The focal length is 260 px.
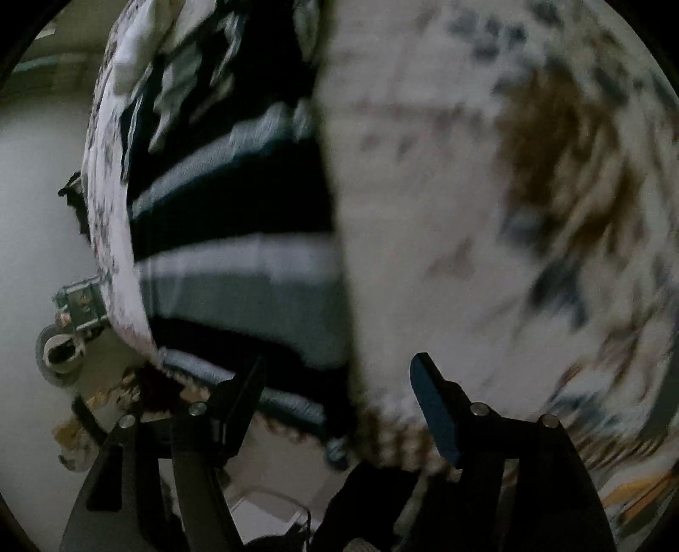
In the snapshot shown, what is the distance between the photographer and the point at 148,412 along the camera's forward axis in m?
1.720

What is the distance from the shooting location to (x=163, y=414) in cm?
178.6
